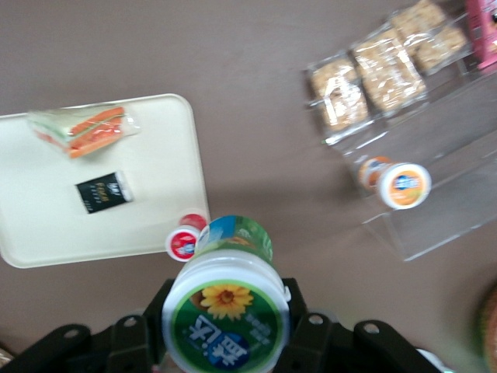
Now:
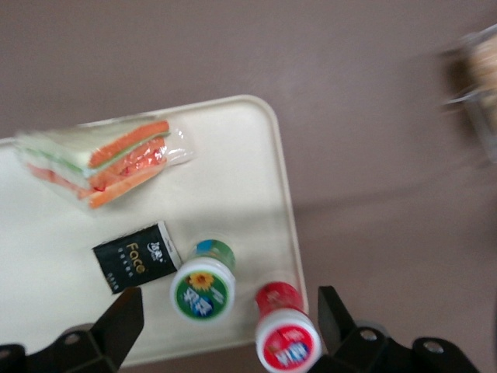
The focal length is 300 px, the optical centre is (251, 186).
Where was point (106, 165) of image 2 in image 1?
[80, 135]
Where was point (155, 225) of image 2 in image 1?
[113, 173]
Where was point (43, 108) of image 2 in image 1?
[44, 94]
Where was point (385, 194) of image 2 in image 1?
[263, 162]
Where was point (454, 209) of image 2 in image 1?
[309, 175]
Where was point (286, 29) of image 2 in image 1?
[200, 50]
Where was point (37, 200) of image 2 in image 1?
[41, 152]
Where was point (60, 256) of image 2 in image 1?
[55, 189]
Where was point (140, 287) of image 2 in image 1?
[105, 210]
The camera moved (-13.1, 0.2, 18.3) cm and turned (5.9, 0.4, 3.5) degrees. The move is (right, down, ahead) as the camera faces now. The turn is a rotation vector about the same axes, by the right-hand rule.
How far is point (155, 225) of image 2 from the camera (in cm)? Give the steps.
In image 1: (113, 173)
Lens distortion: small
Without the rotation = (113, 173) rotated by (-5.9, -0.4, -3.5) degrees = (111, 212)
Disparity in x = 111 - 155 = -44 px
Pixels from centre = 111 - 251 = -140 px
Depth = (focal length * move right - pixels from centre * move ahead) / disparity = (300 * (-13.1) - (-140) * 18.3) / (-44) = (-3930 - (-2562)) / (-44) = -1368 / (-44) = 31.1 cm
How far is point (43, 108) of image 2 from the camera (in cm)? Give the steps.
In image 1: (44, 94)
Lens distortion: small
Without the rotation = (44, 94) rotated by (-5.9, -0.4, -3.5) degrees = (42, 139)
Disparity in y = 139 - 108 = 31 px
Pixels from centre = 139 - 186 = -47 px
Depth = (focal length * move down - pixels from centre * move ahead) / disparity = (300 * 0.2 - (-47) * 18.3) / 31 = (60 - (-860.1)) / 31 = 920.1 / 31 = 29.7 cm
